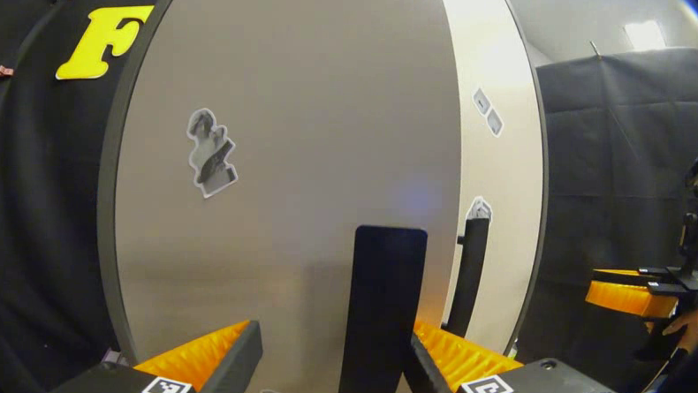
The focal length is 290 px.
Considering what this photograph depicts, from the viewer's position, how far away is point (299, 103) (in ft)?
0.52

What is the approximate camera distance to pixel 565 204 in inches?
37.18

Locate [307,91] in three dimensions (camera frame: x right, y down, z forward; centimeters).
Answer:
(-2.4, -7.2, 15.8)

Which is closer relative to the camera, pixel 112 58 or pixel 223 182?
pixel 223 182

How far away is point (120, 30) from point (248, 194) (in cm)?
90.6

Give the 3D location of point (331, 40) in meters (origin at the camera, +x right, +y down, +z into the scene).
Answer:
(-0.009, -0.116, 0.159)

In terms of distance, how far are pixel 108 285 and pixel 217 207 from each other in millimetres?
138

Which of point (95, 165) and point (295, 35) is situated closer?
point (295, 35)

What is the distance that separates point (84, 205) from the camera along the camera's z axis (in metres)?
0.50

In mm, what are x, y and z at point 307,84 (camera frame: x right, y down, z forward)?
(-25, -78, 158)

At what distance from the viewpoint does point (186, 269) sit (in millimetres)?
159

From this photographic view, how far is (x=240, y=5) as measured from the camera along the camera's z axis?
0.537 feet

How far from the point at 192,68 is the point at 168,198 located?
0.11 meters

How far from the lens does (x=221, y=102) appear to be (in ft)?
0.53

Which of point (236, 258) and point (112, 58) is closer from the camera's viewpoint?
point (236, 258)

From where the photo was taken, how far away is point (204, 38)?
6.44 inches

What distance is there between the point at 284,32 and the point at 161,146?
12.5 centimetres

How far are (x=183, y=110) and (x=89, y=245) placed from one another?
0.71 metres

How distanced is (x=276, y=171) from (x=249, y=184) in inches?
0.74

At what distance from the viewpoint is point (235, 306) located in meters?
0.16

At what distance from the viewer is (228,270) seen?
6.20 inches
